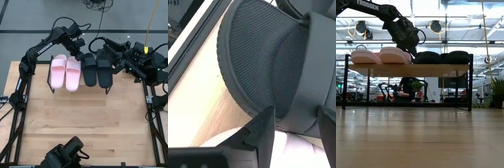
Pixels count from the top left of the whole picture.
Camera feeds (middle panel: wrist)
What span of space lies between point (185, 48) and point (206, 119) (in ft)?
0.366

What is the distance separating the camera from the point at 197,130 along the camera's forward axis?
27.3 centimetres

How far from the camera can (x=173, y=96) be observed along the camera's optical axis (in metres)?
0.266

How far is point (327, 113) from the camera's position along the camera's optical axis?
0.086 metres

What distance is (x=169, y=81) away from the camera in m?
0.260

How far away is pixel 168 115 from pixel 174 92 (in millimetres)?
35

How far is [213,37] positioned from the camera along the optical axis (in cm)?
28.7

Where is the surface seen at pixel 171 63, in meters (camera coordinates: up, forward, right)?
(0.030, 0.259, -0.111)

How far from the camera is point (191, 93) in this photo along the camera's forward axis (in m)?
0.273

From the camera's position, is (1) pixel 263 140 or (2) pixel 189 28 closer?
(1) pixel 263 140

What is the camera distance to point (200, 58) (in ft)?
0.920

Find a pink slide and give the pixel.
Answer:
[289, 145]

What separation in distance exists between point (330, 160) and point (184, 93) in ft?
0.778

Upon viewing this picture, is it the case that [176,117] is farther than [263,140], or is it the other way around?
[176,117]

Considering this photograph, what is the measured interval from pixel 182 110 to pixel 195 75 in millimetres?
55

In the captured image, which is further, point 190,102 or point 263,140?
point 190,102

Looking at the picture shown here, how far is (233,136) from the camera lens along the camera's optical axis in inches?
2.71

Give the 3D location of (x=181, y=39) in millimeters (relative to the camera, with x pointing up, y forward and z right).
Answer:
(66, 266, -101)
